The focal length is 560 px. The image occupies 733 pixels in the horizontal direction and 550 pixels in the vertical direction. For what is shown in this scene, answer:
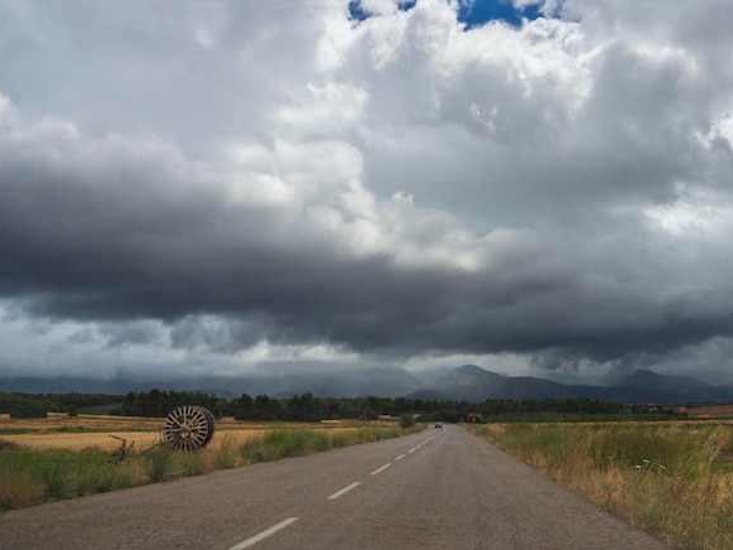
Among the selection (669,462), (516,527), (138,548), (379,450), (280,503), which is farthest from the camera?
(379,450)

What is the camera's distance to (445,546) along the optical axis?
717cm

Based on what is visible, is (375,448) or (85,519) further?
(375,448)

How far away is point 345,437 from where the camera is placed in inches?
1779

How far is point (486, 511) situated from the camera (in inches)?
404

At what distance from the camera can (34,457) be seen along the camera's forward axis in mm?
26611

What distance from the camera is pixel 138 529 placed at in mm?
8335

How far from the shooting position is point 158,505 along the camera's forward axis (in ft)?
36.3

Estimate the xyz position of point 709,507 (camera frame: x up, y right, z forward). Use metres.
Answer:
(-3.79, 5.57, 9.08)

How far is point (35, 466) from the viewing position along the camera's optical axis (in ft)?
60.7

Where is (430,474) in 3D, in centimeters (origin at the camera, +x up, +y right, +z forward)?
(-649, 208, 1809)

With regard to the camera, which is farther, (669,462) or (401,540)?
(669,462)

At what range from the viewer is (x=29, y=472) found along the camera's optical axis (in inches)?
566

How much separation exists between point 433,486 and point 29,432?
69236 mm

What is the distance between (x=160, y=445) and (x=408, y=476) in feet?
35.2

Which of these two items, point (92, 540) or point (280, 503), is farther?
point (280, 503)

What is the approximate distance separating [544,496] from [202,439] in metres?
18.5

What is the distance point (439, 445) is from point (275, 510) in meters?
32.5

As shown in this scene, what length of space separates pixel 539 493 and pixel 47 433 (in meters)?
69.5

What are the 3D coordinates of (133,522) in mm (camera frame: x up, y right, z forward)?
(-3977, -3731, 8936)

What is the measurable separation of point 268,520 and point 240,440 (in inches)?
979

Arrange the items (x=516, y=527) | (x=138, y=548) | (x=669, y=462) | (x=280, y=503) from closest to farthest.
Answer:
1. (x=138, y=548)
2. (x=516, y=527)
3. (x=280, y=503)
4. (x=669, y=462)

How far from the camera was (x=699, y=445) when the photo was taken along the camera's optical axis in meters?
14.6
